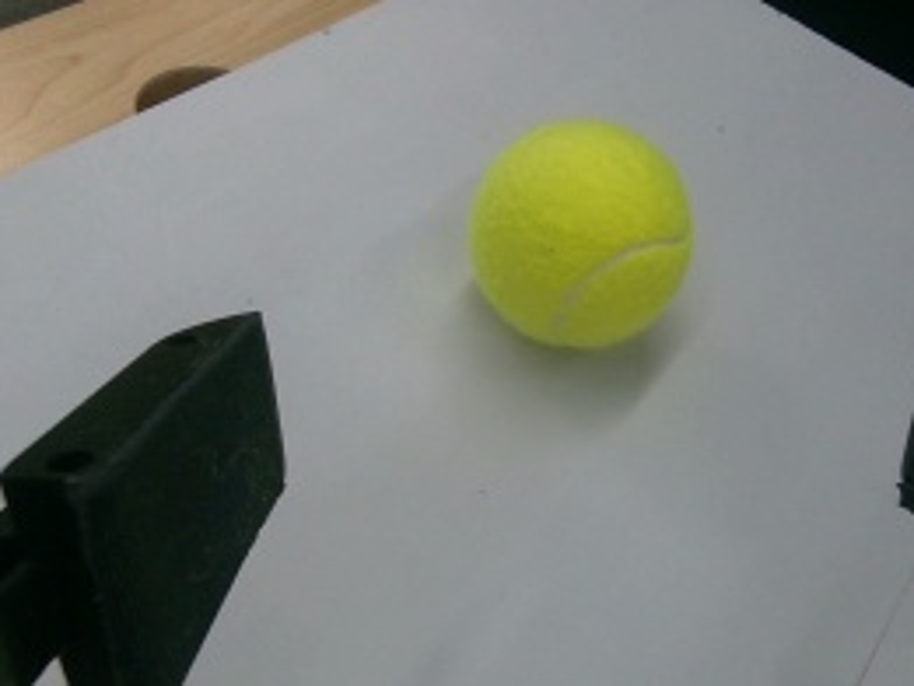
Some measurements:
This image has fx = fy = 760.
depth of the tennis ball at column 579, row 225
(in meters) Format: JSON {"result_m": 0.199}
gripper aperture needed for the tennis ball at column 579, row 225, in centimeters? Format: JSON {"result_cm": 6.2}
